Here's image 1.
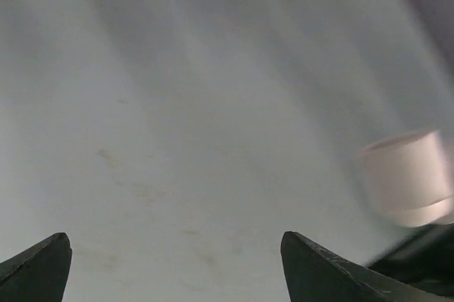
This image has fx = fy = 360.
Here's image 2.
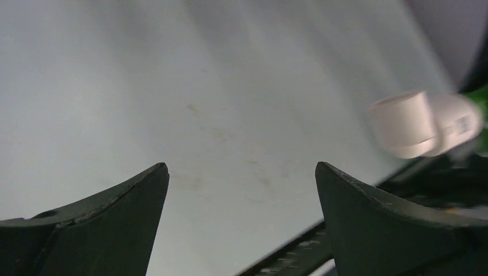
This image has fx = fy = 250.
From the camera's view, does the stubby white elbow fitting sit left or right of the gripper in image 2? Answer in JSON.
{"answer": "right"}
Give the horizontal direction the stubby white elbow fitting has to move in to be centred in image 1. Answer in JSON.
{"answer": "left"}
